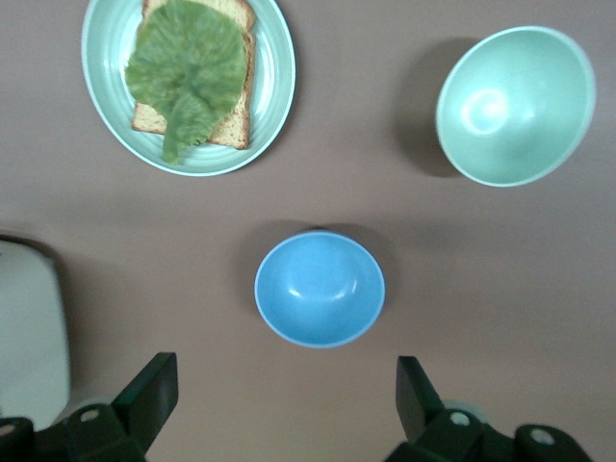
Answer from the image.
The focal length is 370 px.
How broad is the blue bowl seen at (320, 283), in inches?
Roughly 5.4 in.

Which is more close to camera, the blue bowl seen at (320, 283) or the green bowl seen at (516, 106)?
The green bowl.

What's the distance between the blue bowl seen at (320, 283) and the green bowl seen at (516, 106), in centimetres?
Roughly 27.8 cm.

